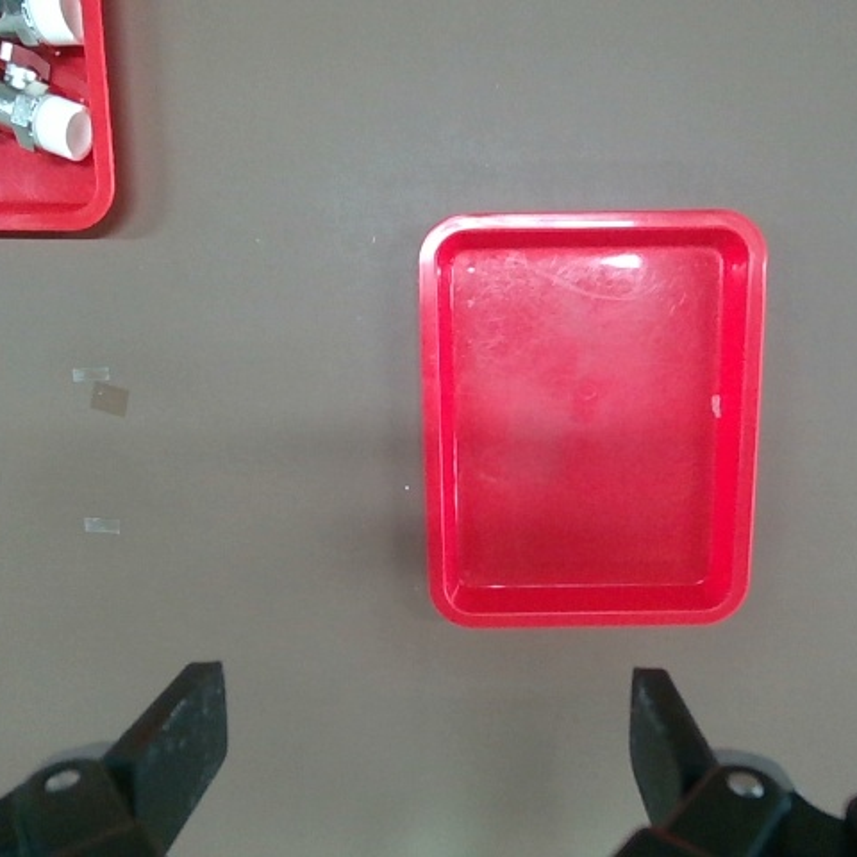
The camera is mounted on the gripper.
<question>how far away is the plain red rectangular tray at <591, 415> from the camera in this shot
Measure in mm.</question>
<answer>roughly 572mm</answer>
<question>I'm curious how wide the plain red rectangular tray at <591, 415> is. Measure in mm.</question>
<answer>roughly 265mm</answer>
